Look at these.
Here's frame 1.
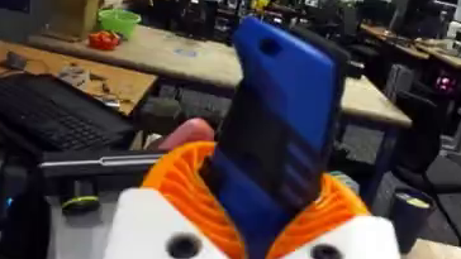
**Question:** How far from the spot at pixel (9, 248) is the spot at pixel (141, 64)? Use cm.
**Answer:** 190

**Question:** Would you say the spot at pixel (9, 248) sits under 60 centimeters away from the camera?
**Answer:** yes

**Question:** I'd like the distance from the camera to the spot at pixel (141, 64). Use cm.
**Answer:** 213

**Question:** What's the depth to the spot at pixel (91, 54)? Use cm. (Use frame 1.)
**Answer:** 212

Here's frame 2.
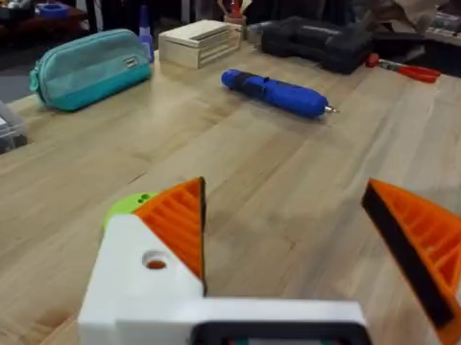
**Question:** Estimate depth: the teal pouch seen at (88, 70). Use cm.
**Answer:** 59

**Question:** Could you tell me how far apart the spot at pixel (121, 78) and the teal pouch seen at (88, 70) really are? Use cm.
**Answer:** 7

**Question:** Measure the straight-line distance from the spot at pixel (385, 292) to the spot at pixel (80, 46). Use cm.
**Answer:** 56

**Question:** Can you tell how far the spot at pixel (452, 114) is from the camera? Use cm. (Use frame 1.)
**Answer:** 409

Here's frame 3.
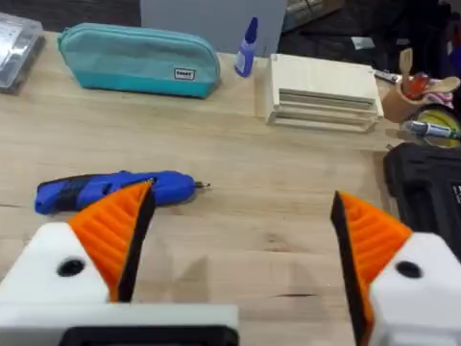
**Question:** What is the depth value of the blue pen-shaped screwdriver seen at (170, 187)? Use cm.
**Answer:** 48

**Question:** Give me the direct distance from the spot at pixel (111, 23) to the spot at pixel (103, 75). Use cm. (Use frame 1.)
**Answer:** 78

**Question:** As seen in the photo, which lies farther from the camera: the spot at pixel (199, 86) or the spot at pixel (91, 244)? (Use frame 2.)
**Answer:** spot at pixel (199, 86)

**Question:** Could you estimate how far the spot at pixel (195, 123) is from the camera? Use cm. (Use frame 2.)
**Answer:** 58

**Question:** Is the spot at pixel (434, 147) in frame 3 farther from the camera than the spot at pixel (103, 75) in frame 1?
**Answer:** no

